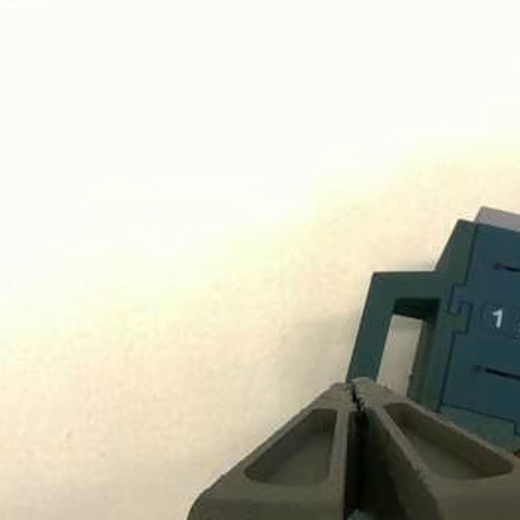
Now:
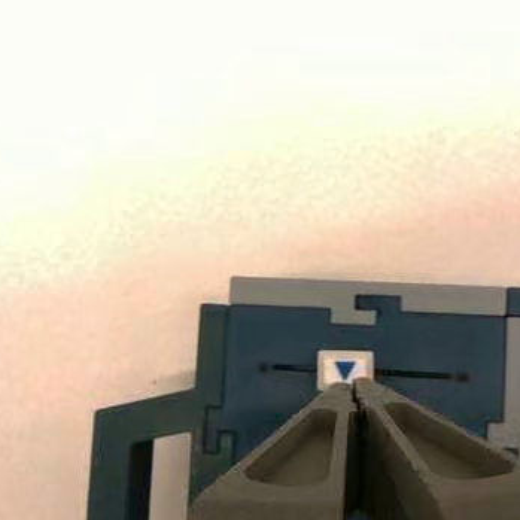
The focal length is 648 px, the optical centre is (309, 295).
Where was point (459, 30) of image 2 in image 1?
[288, 157]
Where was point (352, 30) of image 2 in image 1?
[210, 162]
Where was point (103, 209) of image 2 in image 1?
[20, 304]
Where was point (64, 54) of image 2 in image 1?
out of view
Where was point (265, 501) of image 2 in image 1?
on the gripper
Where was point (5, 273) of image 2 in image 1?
out of view
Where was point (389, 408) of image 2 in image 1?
on the gripper
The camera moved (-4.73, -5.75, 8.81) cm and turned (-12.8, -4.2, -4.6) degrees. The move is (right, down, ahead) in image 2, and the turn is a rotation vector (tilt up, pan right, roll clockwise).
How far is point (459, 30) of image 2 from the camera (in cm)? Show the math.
Match in image 1: (288, 157)
Lens distortion: small
With the camera's turn undone = (288, 157) rotated by (12.8, 4.2, 4.6) degrees = (354, -4)
Disparity in x = 354 − 459 = -105 px
Pixels from centre = 354 − 309 = 45 px
Depth = (focal length × move right − pixels from centre × move ahead) / disparity = (648 × (-4.73) − 45 × 8.81) / (-105) = (-3065.04 − 396.45) / (-105) = -3461.49 / (-105) = 33.0 cm
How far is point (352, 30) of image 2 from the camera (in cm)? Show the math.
Match in image 1: (210, 162)
Lens distortion: small
With the camera's turn undone = (210, 162) rotated by (12.8, 4.2, 4.6) degrees = (270, -3)
Disparity in x = 270 − 352 = -82 px
Pixels from centre = 270 − 309 = -39 px
Depth = (focal length × move right − pixels from centre × move ahead) / disparity = (648 × (-4.73) − (-39) × 8.81) / (-82) = (-3065.04 − (-343.59)) / (-82) = -2721.45 / (-82) = 33.2 cm
